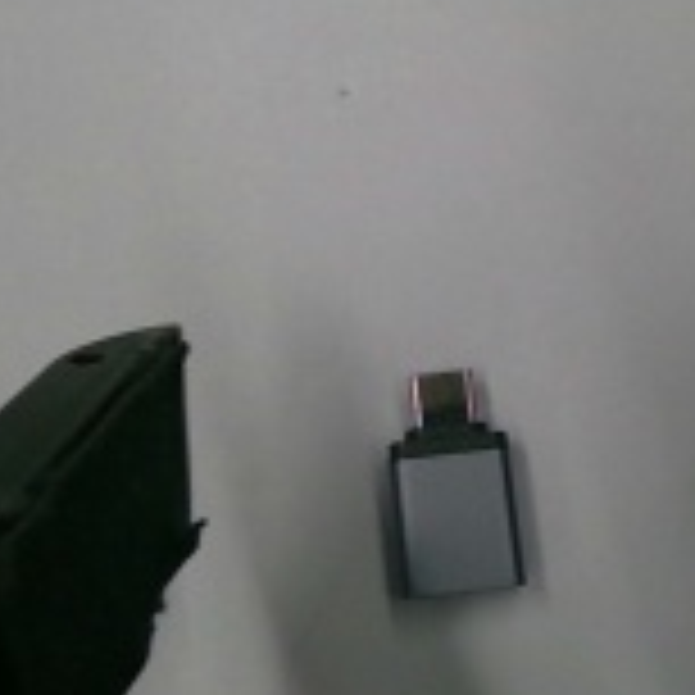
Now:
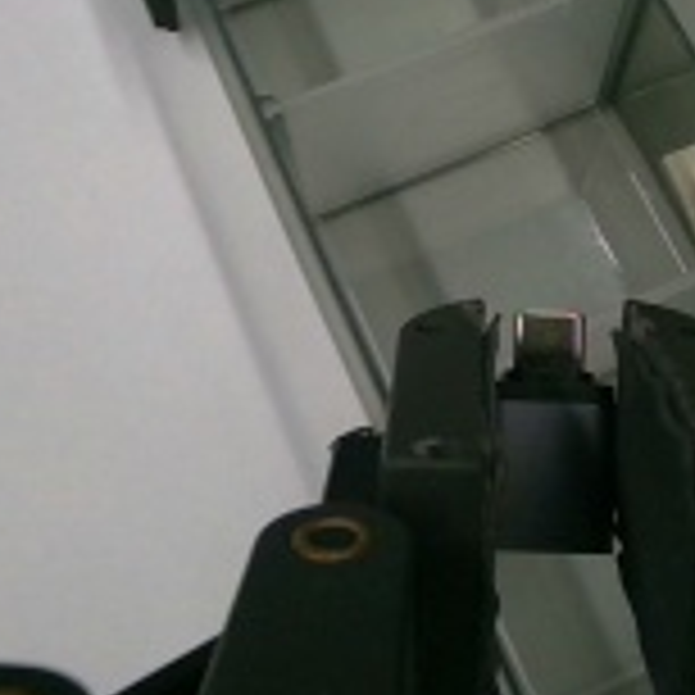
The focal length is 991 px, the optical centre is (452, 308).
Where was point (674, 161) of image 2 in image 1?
out of view
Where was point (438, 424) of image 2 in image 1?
on the gripper
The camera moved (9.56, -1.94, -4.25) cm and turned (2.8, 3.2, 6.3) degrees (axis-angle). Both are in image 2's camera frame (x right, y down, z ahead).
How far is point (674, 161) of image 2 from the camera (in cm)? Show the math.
Match in image 1: out of view, so can't triangulate
Depth ≈ 17.2 cm
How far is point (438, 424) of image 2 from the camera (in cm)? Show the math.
Match in image 1: it moves with the camera, so can't triangulate
Depth ≈ 7.9 cm
